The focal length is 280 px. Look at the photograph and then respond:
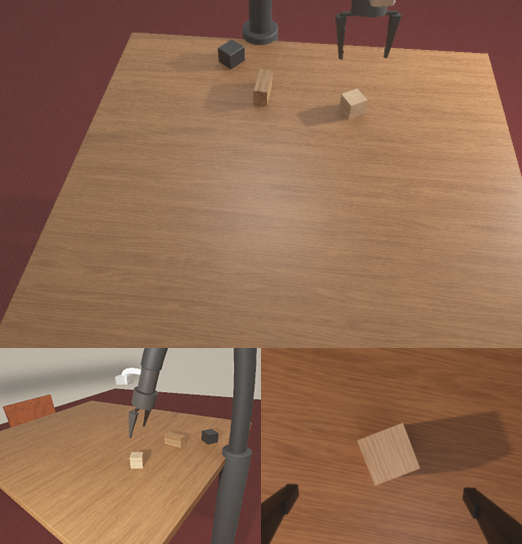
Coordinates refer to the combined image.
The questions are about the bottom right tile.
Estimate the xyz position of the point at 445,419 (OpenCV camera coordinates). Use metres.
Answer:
(0.051, -0.025, 0.273)

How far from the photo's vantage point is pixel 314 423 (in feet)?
0.875

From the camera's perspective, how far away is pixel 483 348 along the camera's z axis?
0.274m

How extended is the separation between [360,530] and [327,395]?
13.3cm

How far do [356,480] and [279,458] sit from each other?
0.254ft

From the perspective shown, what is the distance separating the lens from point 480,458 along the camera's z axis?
0.275 m

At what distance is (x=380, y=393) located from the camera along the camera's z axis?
0.885 ft

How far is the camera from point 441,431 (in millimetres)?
273

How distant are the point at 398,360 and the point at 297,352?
0.096 m

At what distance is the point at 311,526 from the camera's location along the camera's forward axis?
268 mm

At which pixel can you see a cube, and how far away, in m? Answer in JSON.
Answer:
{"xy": [388, 454], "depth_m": 0.231}

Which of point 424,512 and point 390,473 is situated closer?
point 390,473

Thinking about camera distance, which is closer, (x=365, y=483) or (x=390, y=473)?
(x=390, y=473)

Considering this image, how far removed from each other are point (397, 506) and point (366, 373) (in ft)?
0.428

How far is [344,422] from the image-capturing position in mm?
268

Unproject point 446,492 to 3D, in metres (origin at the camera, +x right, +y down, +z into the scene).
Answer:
(0.054, 0.045, 0.274)

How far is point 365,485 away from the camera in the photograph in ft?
0.886
